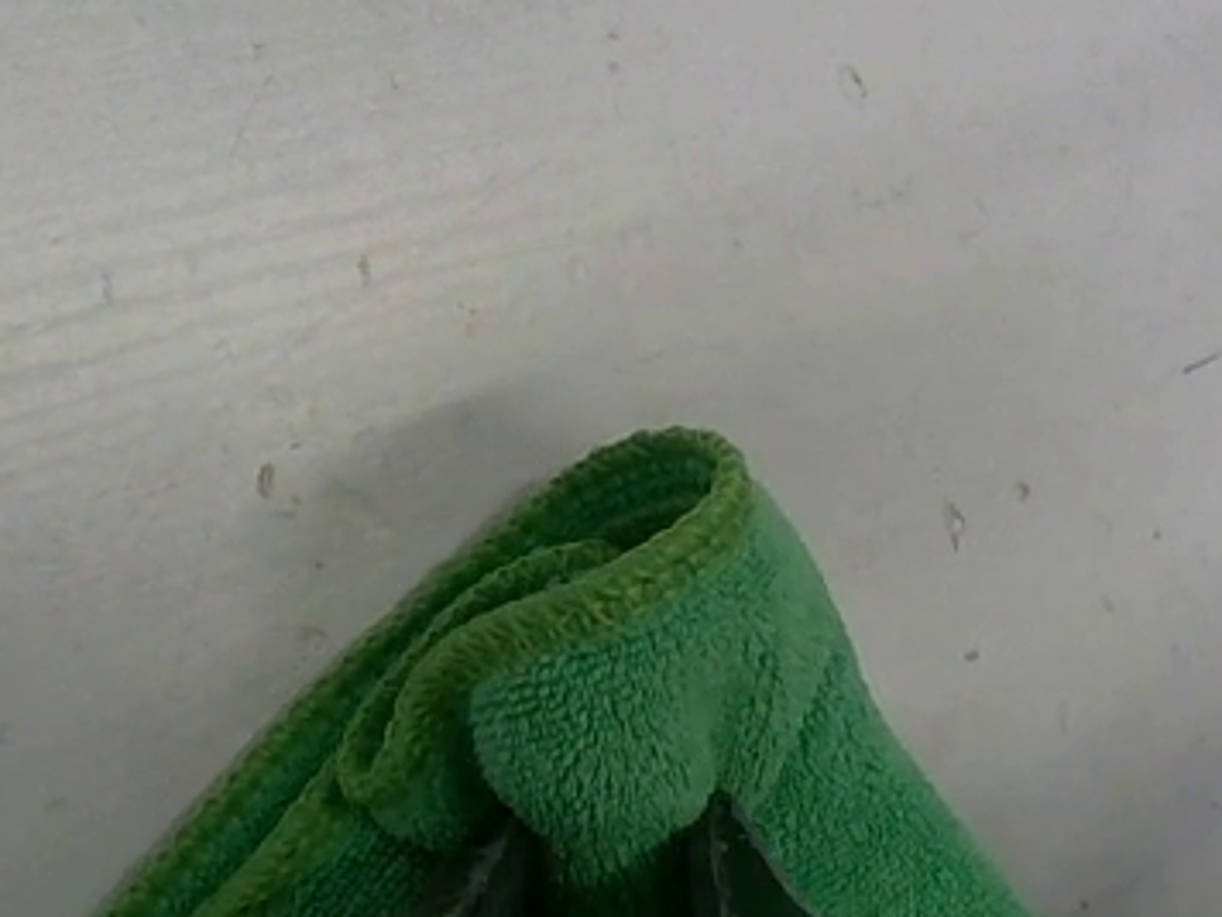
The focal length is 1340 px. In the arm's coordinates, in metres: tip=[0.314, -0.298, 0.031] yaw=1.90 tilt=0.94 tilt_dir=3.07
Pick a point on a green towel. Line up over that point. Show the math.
Green towel: at (629, 654)
Where the gripper would land: (540, 788)
Error right in the picture ~ -0.007 m (as if seen from straight overhead; perspective puts the point's pixel right of the landing spot)
Error up in the picture ~ 0.018 m
Picture right, in the arm's axes = (cos(yaw), sin(yaw)) = (cos(1.90), sin(1.90)) = (-0.323, 0.946)
Picture up, in the arm's axes = (-sin(yaw), cos(yaw)) = (-0.946, -0.323)
Move = error right * picture right + error up * picture up = -0.007 * (-0.323, 0.946) + 0.018 * (-0.946, -0.323) = (-0.015, -0.012) m
Target = tip + move = (0.314, -0.298) + (-0.015, -0.012) = (0.299, -0.310) m
Distance to move = sqrt((-0.015)**2 + (-0.012)**2) = 0.019 m
Lined up before moving (within 0.02 m)? 0.019 < 0.02, so yes
